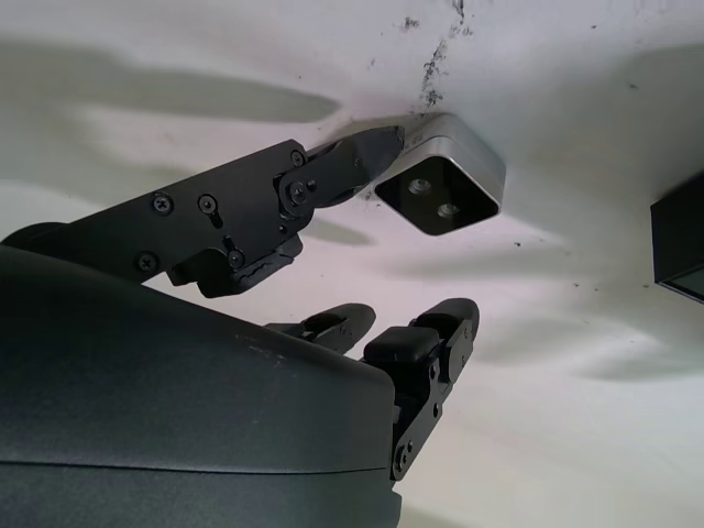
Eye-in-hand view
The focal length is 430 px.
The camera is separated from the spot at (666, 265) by 15.9 centimetres.
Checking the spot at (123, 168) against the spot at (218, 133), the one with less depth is the spot at (218, 133).
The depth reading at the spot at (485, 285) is 27.8 centimetres.
